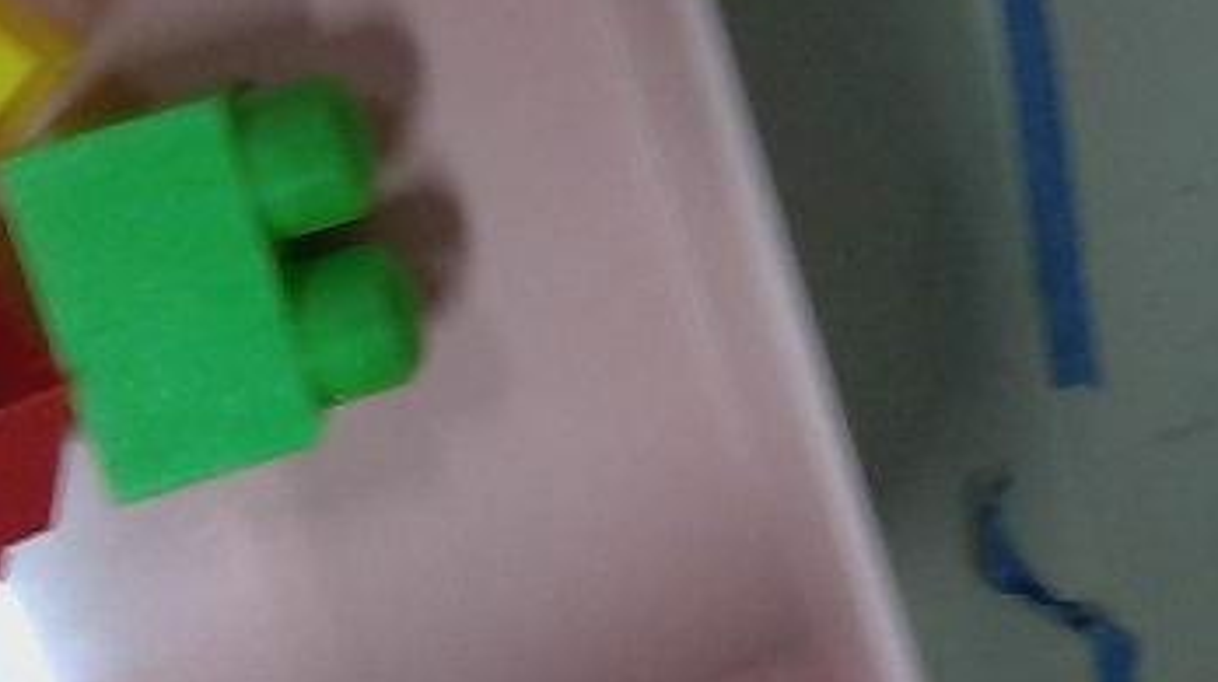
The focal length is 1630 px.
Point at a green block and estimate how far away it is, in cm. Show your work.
Location: (208, 341)
Edge pixels: (167, 108), (275, 456)
Span in pixels = sqrt((275 - 167)^2 + (456 - 108)^2) = 364 px
Physical span ≈ 6.2 cm
Distance from the camera = focal length * physical span / span in pixels = 1630 * 6.2 / 364 = 27.8 cm
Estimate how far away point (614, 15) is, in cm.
29.9
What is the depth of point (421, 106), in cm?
30.2
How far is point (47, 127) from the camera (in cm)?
29.7
